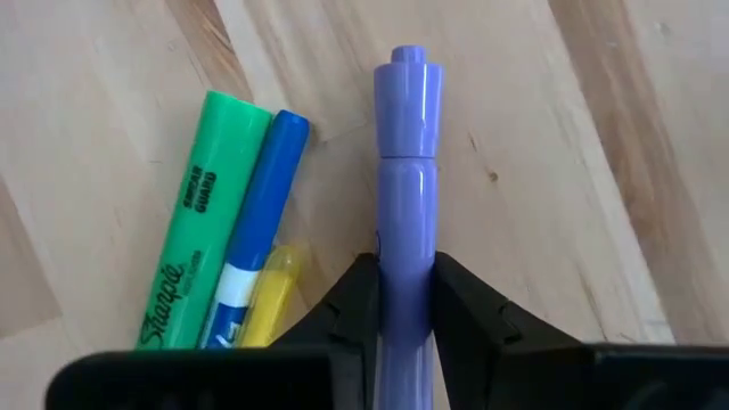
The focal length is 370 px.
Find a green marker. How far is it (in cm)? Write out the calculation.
Position in the image: (234, 121)
Edges: (172, 218), (228, 237)
Apparent size = √((228 − 172)² + (237 − 218)²) = 59 px
Physical size ≈ 1.5 cm
Distance = focal length × physical size / apparent size = 370 × 1.5 / 59 = 9.4 cm
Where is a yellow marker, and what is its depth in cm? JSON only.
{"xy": [279, 275], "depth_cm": 10.0}
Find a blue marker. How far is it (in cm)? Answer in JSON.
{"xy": [259, 218], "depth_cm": 9.5}
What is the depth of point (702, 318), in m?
0.100
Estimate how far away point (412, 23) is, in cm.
9.5
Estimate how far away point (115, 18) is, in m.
0.099
